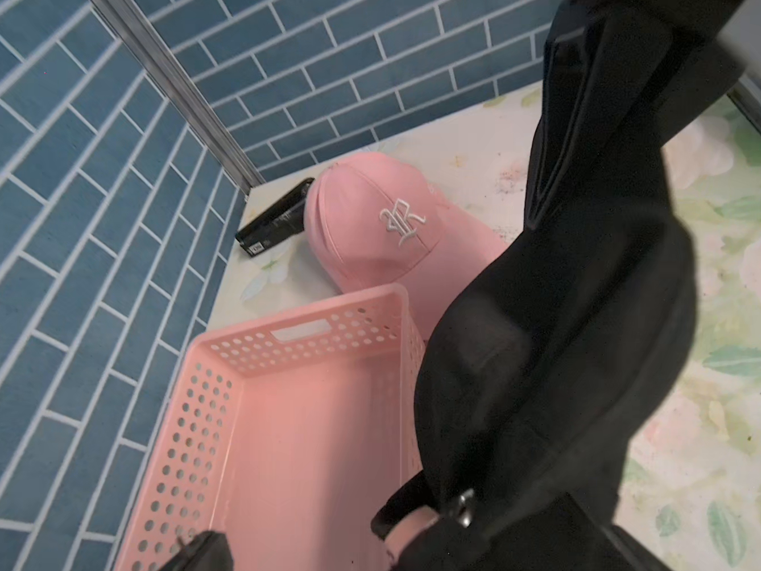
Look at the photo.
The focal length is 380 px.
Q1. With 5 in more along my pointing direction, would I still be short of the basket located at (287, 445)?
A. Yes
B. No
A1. A.

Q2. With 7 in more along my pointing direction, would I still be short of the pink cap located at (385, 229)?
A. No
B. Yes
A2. B.

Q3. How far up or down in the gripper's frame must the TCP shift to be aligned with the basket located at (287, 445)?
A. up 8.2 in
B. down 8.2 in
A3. B.

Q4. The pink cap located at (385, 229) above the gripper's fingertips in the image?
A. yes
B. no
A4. A.

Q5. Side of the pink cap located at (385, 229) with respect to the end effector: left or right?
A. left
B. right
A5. A.

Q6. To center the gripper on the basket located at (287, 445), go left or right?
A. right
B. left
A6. B.

